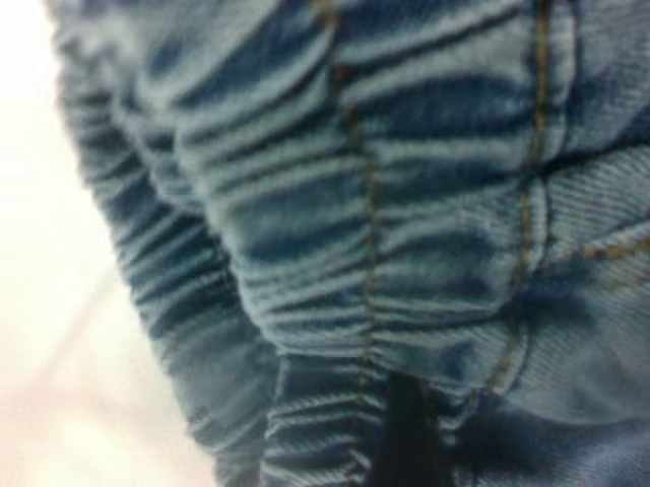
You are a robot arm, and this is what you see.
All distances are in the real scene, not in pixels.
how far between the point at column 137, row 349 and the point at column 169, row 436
Around 0.044 m.
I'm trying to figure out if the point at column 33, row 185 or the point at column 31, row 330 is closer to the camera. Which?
the point at column 33, row 185
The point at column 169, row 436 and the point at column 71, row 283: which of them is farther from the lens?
The point at column 169, row 436 is farther.
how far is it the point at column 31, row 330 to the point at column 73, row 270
It's about 0.042 m.
